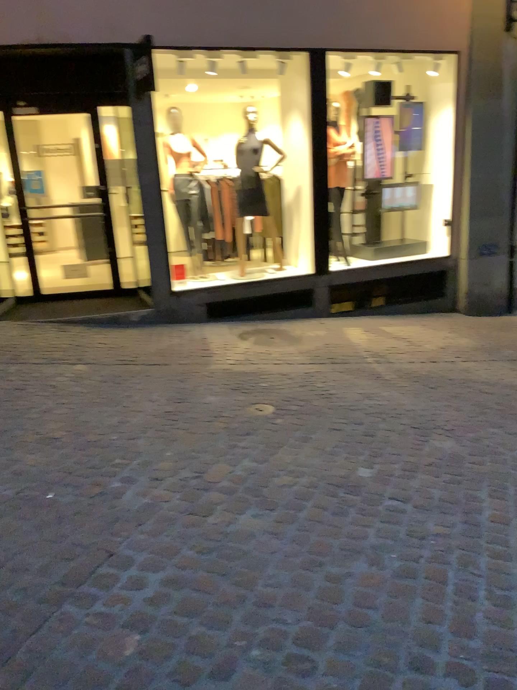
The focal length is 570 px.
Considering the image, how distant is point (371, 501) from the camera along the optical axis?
2.55 meters

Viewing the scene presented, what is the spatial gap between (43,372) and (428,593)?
3.41 metres

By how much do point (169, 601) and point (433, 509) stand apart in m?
1.22

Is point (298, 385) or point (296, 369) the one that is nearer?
point (298, 385)

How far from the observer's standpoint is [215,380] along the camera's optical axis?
4.37 meters

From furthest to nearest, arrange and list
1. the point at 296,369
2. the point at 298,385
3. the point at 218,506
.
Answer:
1. the point at 296,369
2. the point at 298,385
3. the point at 218,506

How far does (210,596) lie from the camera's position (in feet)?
6.22

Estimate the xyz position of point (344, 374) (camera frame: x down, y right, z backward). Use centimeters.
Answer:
(30, 71, -464)

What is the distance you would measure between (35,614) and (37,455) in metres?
1.24

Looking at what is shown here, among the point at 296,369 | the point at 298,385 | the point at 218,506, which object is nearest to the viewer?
the point at 218,506

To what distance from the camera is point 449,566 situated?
2082 millimetres

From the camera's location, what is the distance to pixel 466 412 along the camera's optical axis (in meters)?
3.74

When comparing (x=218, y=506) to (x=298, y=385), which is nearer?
(x=218, y=506)

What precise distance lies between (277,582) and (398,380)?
2825 millimetres

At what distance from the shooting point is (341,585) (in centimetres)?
197

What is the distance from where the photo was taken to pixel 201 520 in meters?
2.36

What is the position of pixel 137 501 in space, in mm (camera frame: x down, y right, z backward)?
(716, -525, -2494)

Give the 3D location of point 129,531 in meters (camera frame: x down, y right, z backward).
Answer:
(0.77, -0.51, -2.27)

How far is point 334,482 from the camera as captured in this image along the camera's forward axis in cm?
272

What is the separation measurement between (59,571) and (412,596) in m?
1.23

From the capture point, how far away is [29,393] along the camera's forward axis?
395 centimetres

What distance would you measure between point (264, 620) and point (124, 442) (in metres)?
1.57
